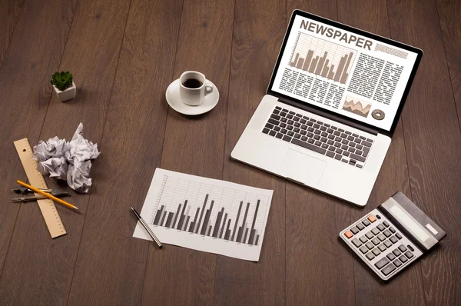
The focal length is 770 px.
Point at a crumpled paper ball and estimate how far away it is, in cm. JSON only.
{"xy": [67, 159], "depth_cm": 188.5}
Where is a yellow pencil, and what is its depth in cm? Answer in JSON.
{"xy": [47, 194], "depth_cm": 186.1}
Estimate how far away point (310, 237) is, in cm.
186.2
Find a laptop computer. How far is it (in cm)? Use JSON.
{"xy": [330, 107], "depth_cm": 202.4}
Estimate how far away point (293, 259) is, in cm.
182.9
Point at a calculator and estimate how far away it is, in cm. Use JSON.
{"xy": [393, 236], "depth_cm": 183.9}
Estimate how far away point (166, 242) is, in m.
1.829
